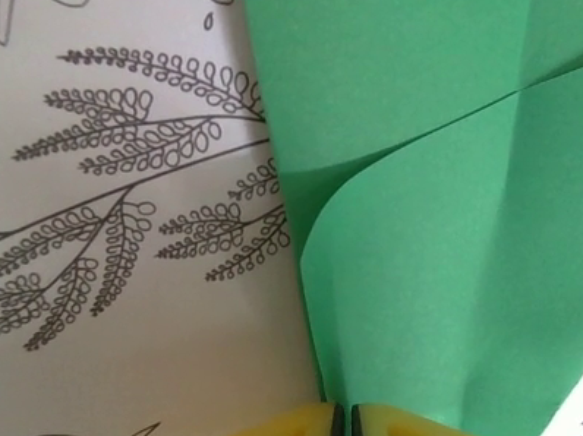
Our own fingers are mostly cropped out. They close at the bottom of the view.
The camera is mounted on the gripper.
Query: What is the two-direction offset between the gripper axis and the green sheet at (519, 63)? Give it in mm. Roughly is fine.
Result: right 28 millimetres, up 54 millimetres
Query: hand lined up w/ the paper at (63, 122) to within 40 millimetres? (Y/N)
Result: N
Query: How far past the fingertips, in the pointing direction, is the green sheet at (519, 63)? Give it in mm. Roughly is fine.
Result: about 27 millimetres
